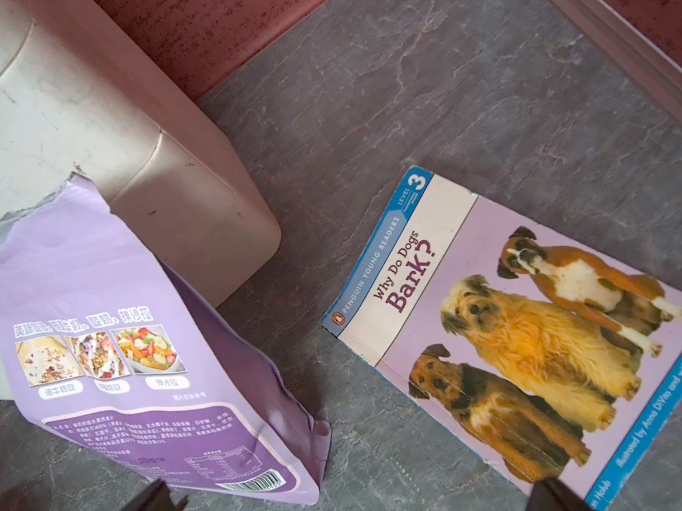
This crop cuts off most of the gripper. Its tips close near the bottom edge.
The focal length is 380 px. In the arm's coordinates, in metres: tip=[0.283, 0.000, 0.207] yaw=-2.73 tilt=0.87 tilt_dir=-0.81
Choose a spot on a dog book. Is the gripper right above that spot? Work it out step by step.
Dog book: at (530, 331)
Where the gripper would land: (455, 458)
Offset right in the image ≈ 0.059 m
Offset up in the image ≈ 0.078 m
Image right, in the arm's axes = (cos(yaw), sin(yaw)) = (cos(-2.73), sin(-2.73)) = (-0.916, -0.400)
Image up, in the arm's axes = (-sin(yaw), cos(yaw)) = (0.400, -0.916)
Move = offset right × image right + offset up × image up = 0.059 × (-0.916, -0.400) + 0.078 × (0.400, -0.916) = (-0.023, -0.095) m
New position = tip + move = (0.283, 0.000) + (-0.023, -0.095) = (0.260, -0.095) m
Length of the move = √((-0.023)² + (-0.095)²) = 0.098 m
Lined up (within 0.02 m)? 0.098 ≥ 0.02, so no
